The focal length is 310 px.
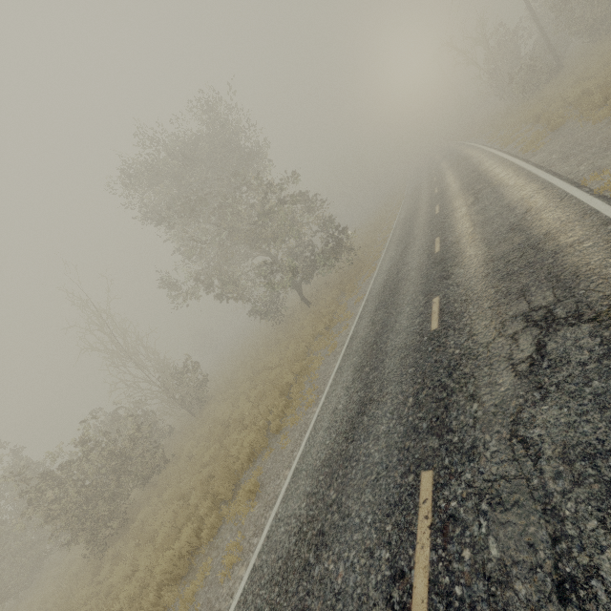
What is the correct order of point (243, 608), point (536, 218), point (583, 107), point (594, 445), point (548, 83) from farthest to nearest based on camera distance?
1. point (548, 83)
2. point (583, 107)
3. point (536, 218)
4. point (243, 608)
5. point (594, 445)

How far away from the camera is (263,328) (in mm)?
31234

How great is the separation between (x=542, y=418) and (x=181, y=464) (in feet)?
47.0

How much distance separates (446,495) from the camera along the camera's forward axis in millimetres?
3715

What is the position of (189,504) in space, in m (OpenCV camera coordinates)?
(-4.04, 6.94, 10.65)

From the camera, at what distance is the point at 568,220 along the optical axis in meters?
6.59

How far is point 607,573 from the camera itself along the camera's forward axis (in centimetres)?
234

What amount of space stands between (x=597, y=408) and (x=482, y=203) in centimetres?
1018

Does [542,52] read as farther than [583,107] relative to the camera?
Yes

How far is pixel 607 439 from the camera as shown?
9.86ft

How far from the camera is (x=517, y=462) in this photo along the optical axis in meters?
3.42

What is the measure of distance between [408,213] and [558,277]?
18.3 meters

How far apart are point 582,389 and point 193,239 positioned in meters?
15.0

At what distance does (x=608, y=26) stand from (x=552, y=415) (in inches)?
1131

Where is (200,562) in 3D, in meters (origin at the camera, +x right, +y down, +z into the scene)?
(-2.40, 5.91, 7.02)

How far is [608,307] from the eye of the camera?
4176mm

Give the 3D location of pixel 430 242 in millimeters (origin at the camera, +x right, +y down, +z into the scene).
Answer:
(5043, -2531, 12367)

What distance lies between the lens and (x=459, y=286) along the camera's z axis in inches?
300

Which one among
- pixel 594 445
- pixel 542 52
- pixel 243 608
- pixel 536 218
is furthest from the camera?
pixel 542 52

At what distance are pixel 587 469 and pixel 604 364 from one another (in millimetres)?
1382

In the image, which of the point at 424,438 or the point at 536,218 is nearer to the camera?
the point at 424,438

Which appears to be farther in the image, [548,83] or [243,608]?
[548,83]

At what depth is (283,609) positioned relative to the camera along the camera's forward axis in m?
4.19
